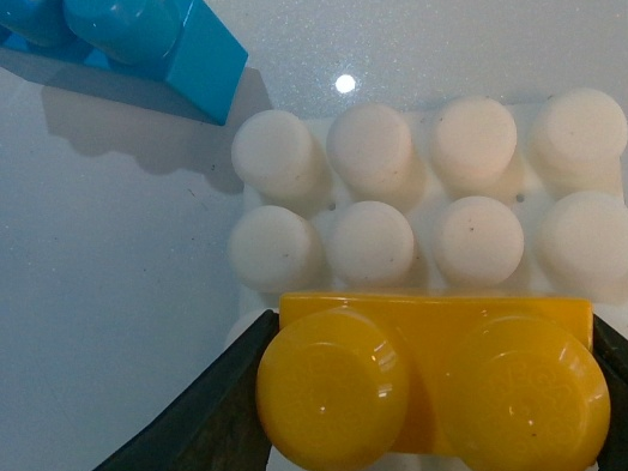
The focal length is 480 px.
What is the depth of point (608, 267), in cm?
12.9
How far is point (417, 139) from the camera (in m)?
0.155
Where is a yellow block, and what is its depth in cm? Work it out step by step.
Pixel: (491, 381)
Edges: (258, 383), (607, 395)
Size in pixels = √((607 - 258)² + (395 - 383)²) = 349 px
True size ≈ 5.6 cm
Distance = focal length · true size / size in pixels = 480 · 5.6 / 349 = 7.7 cm
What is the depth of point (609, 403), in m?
0.077
